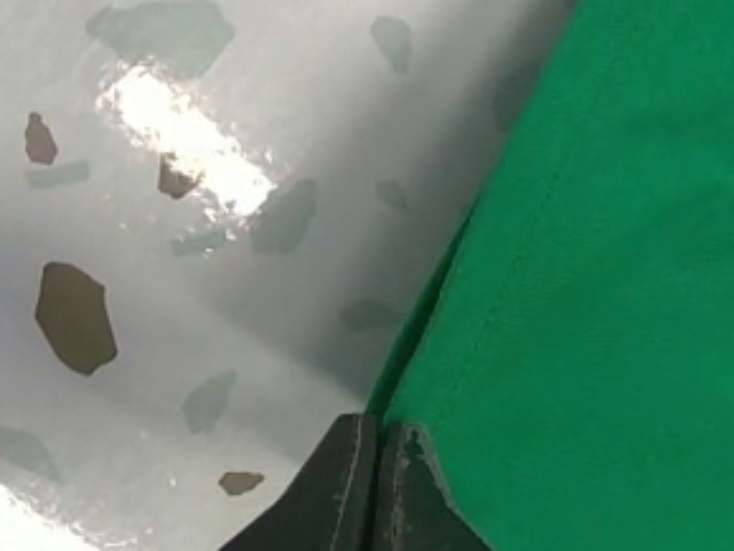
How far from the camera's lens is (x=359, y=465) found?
121 millimetres

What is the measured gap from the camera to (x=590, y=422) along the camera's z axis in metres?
0.23

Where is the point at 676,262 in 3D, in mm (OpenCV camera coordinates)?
(72, -3, 226)

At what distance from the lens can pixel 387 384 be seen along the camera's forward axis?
207mm

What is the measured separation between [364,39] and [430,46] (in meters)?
0.01

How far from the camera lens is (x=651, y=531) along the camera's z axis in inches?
9.50

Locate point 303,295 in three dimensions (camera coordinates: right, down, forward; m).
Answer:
(-0.012, 0.004, 0.197)

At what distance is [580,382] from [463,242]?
4.4cm

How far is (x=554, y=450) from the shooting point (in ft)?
0.73

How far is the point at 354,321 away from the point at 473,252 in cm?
2.9

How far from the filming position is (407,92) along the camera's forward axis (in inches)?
7.79

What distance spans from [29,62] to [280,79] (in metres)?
0.04

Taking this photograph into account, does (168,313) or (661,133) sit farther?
(661,133)

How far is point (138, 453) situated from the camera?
0.621 feet

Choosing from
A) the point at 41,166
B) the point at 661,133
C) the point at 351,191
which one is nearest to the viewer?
the point at 41,166

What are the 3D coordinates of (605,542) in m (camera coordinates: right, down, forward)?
(0.058, 0.064, 0.235)

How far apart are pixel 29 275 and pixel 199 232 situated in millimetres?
31

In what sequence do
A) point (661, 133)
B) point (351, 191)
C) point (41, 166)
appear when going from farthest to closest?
1. point (661, 133)
2. point (351, 191)
3. point (41, 166)

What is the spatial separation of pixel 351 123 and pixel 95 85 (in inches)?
1.91

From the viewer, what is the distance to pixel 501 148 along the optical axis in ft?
0.69

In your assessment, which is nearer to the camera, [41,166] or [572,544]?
[41,166]

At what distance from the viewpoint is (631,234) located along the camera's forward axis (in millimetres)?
219

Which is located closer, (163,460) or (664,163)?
(163,460)
